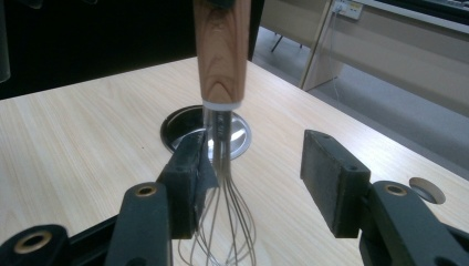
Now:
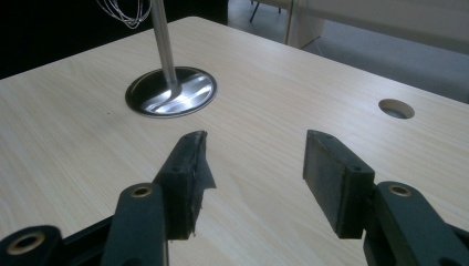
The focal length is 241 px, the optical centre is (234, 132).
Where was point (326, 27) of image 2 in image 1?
[345, 69]
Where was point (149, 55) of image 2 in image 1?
[186, 89]
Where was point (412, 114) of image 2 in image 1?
[442, 199]
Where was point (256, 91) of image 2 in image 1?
[288, 147]
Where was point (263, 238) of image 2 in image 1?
out of view
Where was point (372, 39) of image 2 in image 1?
[387, 88]
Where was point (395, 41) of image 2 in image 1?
[410, 94]
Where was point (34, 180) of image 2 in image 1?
[66, 212]
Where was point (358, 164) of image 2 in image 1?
on the gripper
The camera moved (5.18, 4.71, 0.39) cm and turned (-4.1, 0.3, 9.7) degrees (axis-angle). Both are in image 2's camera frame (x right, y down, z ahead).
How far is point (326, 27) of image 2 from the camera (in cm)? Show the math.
In image 1: (345, 69)
Lens distortion: small
With the camera's turn undone = (345, 69) rotated by (4.1, -0.3, -9.7) degrees = (332, 32)
Disparity in x = 332 - 326 = 6 px, too small to triangulate
Estimated depth ≈ 227.5 cm
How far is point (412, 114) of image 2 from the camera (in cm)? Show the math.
In image 1: (442, 199)
Lens distortion: small
With the camera's turn undone = (442, 199) rotated by (4.1, -0.3, -9.7) degrees = (444, 146)
Disparity in x = 444 - 412 = 32 px
Pixels from centre = 444 - 234 = 210 px
Depth = (focal length · move right - pixels from centre · move ahead) / disparity = (241 · 5.18 - 210 · 0.39) / 32 = (1248.38 - 81.9) / 32 = 1166.48 / 32 = 36.5 cm
